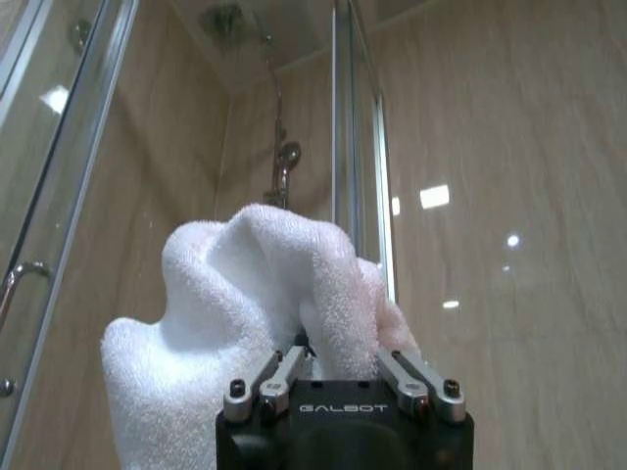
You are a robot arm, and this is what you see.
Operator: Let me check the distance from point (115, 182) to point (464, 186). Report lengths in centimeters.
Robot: Approximately 95.2 centimeters.
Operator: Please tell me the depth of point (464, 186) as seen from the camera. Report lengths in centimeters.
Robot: 85.9 centimeters from the camera.
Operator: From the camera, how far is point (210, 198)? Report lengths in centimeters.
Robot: Its depth is about 118.2 centimeters.
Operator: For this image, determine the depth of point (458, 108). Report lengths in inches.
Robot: 36.8 inches.
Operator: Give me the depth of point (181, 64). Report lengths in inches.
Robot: I'd say 44.2 inches.
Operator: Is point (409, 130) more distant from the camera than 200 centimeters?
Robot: no
